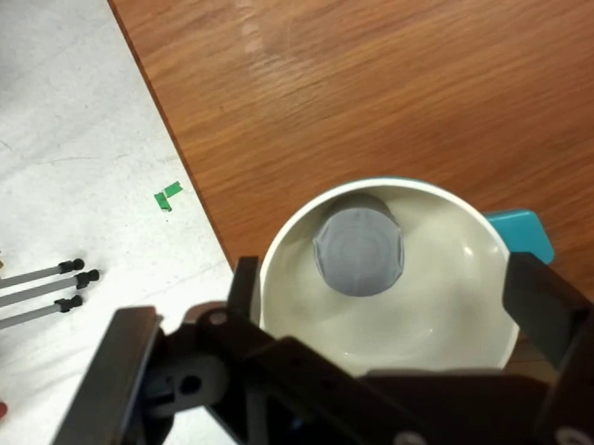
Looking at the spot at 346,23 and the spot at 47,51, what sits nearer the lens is the spot at 346,23.
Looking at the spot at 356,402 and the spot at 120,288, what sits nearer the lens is the spot at 356,402.
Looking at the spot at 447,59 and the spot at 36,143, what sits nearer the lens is the spot at 447,59.
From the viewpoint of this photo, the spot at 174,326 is 1.115 meters away.
